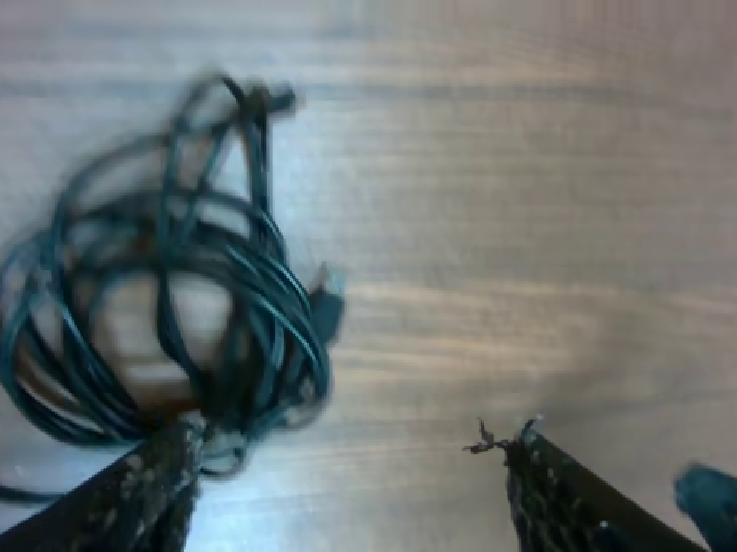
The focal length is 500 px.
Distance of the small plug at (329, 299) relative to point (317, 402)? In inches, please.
About 2.0 in
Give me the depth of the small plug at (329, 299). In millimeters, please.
About 242 mm
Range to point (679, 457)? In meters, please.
About 0.354 m
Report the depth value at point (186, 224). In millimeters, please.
About 206 mm
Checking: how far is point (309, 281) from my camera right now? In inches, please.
About 9.4 in
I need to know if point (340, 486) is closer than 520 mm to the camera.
Yes
